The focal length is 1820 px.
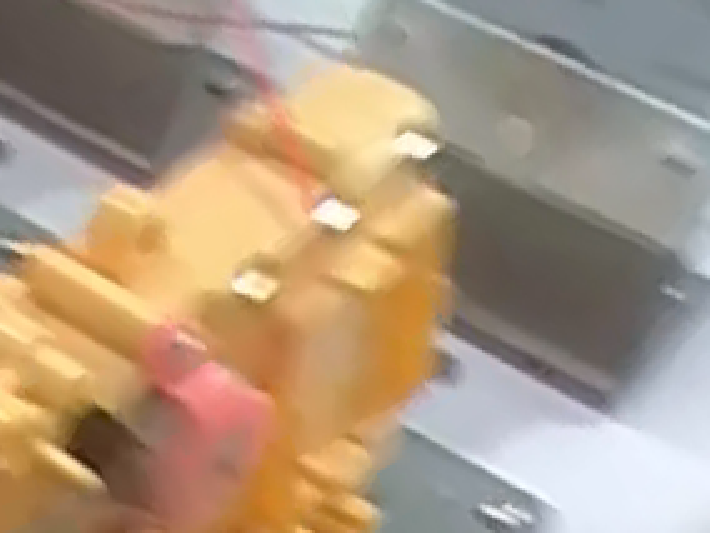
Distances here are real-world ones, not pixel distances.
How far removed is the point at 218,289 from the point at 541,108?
95 millimetres

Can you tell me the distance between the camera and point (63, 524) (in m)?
0.198

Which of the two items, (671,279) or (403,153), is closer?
(403,153)

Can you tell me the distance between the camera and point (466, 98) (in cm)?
28.9

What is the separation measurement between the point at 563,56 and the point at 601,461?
65 millimetres

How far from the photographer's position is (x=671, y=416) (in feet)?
1.004

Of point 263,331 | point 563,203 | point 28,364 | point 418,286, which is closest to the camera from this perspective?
point 28,364

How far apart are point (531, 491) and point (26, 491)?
11.1 centimetres

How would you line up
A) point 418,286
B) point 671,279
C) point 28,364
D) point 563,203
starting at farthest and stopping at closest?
point 671,279, point 563,203, point 418,286, point 28,364

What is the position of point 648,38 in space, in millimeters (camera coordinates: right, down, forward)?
(46, -35, 291)

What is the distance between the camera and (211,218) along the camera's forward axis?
0.714 feet

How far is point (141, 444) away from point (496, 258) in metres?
0.115

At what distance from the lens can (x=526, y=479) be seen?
289 mm

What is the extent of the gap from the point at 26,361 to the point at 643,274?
0.147 meters

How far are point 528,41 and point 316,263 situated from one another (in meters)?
0.089

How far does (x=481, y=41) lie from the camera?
0.980ft

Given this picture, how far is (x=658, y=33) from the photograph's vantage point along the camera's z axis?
0.290 metres

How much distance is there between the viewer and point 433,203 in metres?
0.240

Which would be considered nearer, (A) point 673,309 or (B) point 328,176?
(B) point 328,176

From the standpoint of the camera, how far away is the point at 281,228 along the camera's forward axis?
0.729 ft

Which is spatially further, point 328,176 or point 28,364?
point 328,176

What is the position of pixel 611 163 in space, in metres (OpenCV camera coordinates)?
(0.040, -0.016, 0.292)

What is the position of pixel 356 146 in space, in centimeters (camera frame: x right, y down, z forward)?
(0.0, -1.5, 23.4)
